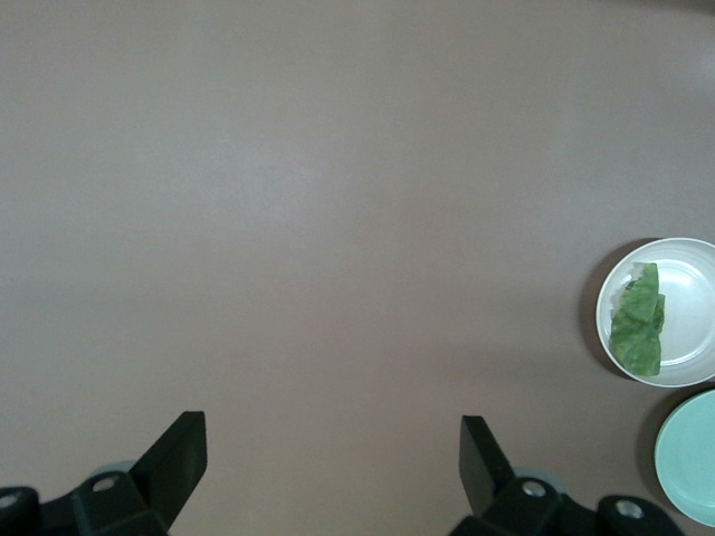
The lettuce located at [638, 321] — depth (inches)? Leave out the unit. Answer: 22.1
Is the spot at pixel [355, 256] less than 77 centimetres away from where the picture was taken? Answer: yes
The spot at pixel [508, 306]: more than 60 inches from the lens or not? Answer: no
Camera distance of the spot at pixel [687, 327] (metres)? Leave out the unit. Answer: 0.570
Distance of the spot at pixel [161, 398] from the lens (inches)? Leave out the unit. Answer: 25.1
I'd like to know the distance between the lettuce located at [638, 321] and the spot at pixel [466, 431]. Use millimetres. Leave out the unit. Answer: 532
